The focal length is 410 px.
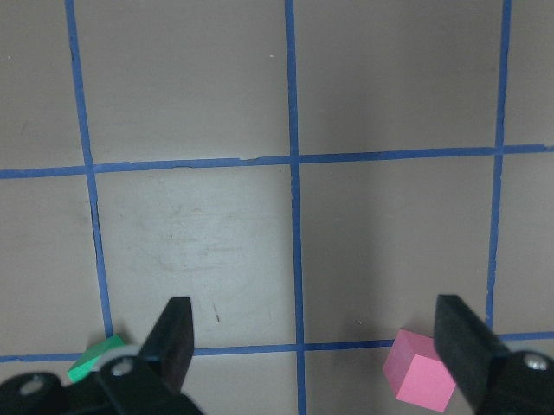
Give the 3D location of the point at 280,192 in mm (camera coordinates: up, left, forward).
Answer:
(16, 4, 480)

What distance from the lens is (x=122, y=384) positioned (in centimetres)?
9.2

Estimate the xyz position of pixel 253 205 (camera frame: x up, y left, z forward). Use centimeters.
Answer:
(0.1, 3.7, 48.2)

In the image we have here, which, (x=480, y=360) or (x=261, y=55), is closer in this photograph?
(x=480, y=360)

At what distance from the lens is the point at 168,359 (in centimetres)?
11.6

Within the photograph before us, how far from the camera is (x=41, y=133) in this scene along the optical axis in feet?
1.52

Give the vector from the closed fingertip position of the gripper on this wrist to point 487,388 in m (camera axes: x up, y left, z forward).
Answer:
(0.002, -0.030, -0.077)

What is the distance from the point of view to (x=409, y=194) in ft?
1.58

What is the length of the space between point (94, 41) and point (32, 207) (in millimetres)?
206

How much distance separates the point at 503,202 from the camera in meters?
0.48

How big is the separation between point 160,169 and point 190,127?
61 mm

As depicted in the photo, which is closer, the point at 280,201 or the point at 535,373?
the point at 535,373

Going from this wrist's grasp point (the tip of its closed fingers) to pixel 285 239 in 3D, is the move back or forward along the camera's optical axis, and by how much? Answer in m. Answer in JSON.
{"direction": "forward", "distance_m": 0.331}

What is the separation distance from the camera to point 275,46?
450mm

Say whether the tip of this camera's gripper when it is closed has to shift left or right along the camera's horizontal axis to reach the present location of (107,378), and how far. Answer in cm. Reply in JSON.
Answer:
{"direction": "left", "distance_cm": 5.3}

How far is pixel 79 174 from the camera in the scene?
1.551 ft

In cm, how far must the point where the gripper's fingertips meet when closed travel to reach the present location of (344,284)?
35.3

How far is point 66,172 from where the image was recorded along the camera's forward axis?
1.549 feet

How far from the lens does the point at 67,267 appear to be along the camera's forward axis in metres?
0.49

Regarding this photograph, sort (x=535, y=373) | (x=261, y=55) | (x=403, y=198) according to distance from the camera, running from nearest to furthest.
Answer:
(x=535, y=373), (x=261, y=55), (x=403, y=198)

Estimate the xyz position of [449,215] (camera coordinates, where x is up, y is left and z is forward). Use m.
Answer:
(-0.012, -0.199, 0.487)

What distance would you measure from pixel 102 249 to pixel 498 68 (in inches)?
20.00

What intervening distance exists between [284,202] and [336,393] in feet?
0.86

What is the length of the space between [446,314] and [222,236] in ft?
1.24

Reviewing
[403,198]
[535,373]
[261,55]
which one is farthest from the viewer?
[403,198]

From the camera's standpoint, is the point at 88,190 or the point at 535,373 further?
the point at 88,190

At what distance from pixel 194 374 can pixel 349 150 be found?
0.34 m
